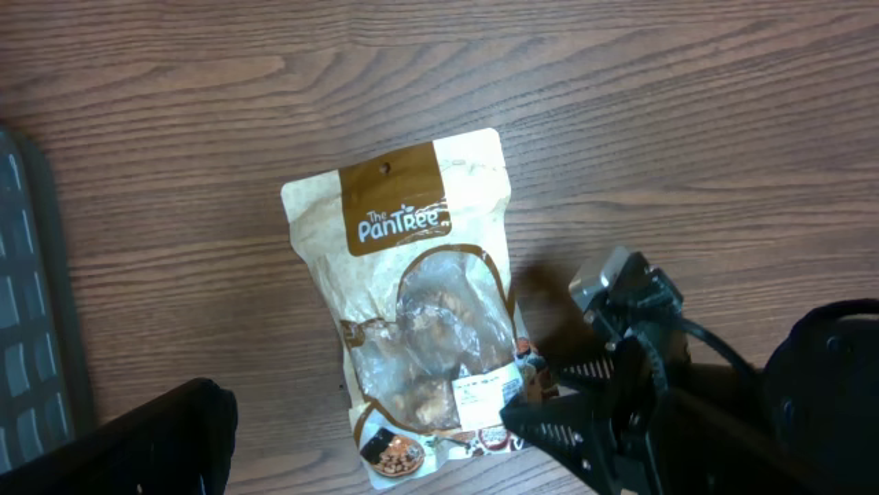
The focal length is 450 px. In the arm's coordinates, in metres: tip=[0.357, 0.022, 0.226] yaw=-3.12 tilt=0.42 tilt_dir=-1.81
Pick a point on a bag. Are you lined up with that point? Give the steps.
Bag: pixel (411, 303)
Where the gripper would land: (406, 283)
Gap right in the picture ≈ 0.004 m
Gap up in the picture ≈ -0.014 m
Picture right, in the arm's axes = (cos(yaw), sin(yaw)) = (cos(-3.12), sin(-3.12)) = (-1.000, -0.022)
Picture up, in the arm's axes = (-sin(yaw), cos(yaw)) = (0.022, -1.000)
Move = gap right * picture right + gap up * picture up = 0.004 * (-1.000, -0.022) + (-0.014) * (0.022, -1.000) = (-0.004, 0.014) m
Target = tip + move = (0.357, 0.022) + (-0.004, 0.014) = (0.353, 0.036) m
Length of the move = sqrt((-0.004)^2 + 0.014^2) = 0.015 m
Lined up (within 0.02 m)? 0.015 < 0.02, so yes
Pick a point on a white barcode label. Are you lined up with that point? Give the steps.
White barcode label: pixel (480, 396)
Where the gripper would land: (406, 283)
Gap right in the picture ≈ 0.049 m
Gap up in the picture ≈ -0.077 m
Picture right, in the arm's axes = (cos(yaw), sin(yaw)) = (cos(-3.12), sin(-3.12)) = (-1.000, -0.022)
Picture up, in the arm's axes = (-sin(yaw), cos(yaw)) = (0.022, -1.000)
Move = gap right * picture right + gap up * picture up = 0.049 * (-1.000, -0.022) + (-0.077) * (0.022, -1.000) = (-0.051, 0.076) m
Target = tip + move = (0.357, 0.022) + (-0.051, 0.076) = (0.306, 0.098) m
Length of the move = sqrt((-0.051)^2 + 0.076^2) = 0.092 m
Lined up (within 0.02 m)? 0.092 >= 0.02, so no
